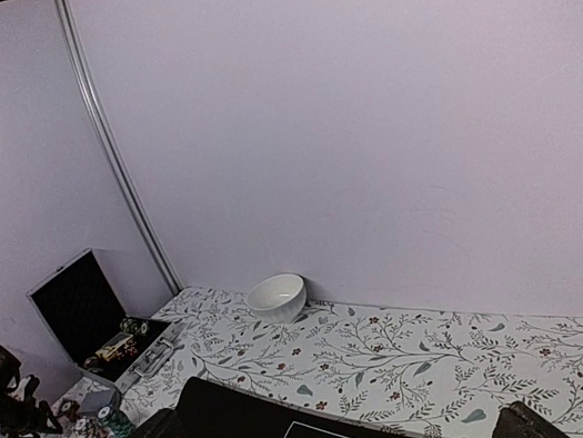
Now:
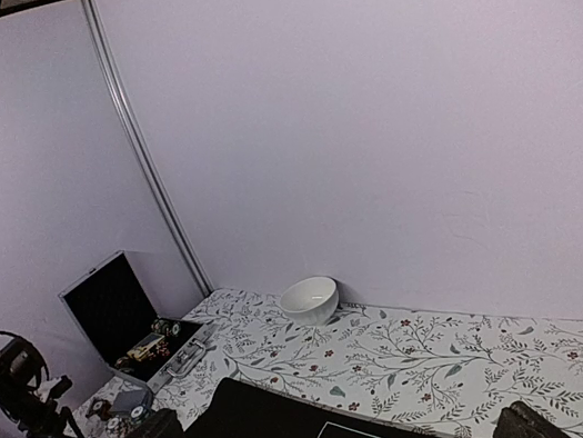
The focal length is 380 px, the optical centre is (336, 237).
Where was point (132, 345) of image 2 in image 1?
[101, 344]
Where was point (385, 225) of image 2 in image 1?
[352, 220]
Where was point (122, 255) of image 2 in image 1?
[90, 253]
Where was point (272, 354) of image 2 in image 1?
[240, 352]
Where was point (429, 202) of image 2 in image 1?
[396, 197]
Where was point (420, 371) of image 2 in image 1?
[388, 369]
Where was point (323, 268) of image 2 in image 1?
[291, 265]
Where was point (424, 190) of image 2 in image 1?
[391, 185]
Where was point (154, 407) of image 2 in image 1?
[122, 407]
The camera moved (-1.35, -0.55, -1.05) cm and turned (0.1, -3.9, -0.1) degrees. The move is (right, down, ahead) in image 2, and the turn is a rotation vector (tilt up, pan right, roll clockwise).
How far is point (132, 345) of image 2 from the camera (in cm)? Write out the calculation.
Same point in image 1: (101, 344)
Lens distortion: too large to triangulate
Depth by eye ≈ 83.7 cm
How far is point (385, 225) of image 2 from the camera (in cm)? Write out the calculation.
Same point in image 1: (352, 220)
Lens distortion: small
With the camera's turn undone = (352, 220) rotated by (-0.1, 3.9, 0.1) degrees = (378, 221)
Parallax in x = 378 - 385 = -7 px, too small to triangulate
Depth by eye ≈ 62.3 cm
